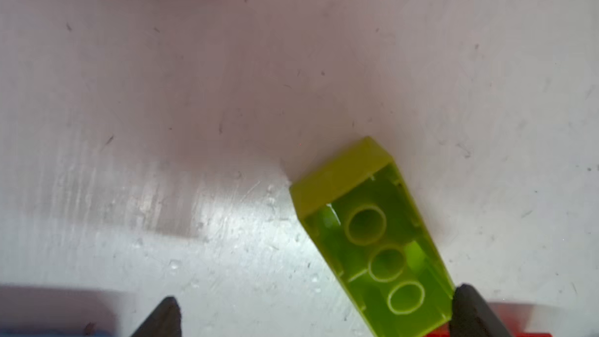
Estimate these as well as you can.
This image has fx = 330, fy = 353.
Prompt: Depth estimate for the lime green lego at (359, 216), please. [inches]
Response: 4.0 in

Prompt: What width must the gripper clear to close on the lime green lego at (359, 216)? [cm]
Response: 3.2 cm

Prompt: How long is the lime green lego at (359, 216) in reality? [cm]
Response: 6.7 cm

